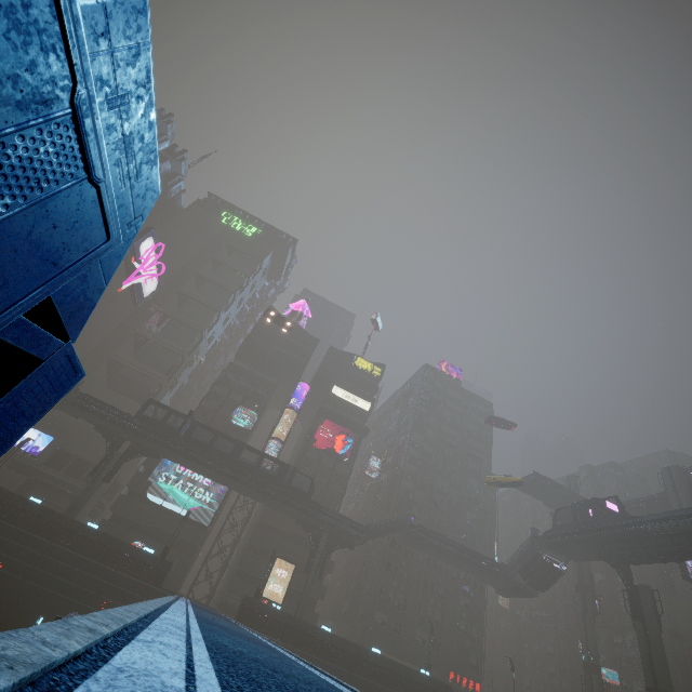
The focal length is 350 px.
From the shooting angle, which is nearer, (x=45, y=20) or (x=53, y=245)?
(x=45, y=20)

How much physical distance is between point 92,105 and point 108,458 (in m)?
45.6

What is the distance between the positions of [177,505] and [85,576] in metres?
14.1

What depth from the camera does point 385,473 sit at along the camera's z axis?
212 ft

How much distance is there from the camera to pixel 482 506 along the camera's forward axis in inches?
2402

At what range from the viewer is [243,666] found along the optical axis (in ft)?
12.5

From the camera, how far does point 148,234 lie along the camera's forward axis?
181ft

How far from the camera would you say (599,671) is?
44156mm

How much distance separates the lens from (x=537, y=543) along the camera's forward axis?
4219cm

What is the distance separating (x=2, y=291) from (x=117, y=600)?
135 feet

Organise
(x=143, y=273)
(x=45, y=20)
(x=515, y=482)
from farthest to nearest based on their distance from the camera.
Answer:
(x=143, y=273) → (x=515, y=482) → (x=45, y=20)

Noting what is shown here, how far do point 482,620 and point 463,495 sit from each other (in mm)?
16875

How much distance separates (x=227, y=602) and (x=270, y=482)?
15.3m

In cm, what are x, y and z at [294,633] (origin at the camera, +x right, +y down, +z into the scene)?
(-498, 2782, 3353)

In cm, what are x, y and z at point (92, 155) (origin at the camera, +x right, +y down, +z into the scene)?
(-108, -81, 147)

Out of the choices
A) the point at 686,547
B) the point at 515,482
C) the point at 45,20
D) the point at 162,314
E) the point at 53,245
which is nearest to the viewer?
the point at 45,20

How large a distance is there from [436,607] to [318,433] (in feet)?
97.3

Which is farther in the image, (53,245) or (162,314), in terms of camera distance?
(162,314)

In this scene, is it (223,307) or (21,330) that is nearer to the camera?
(21,330)

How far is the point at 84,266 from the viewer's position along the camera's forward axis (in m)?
1.75

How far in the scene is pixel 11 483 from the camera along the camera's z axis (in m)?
43.3

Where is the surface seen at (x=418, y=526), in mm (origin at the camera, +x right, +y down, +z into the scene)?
(9275, 22877, 43969)

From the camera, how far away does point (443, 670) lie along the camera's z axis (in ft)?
149
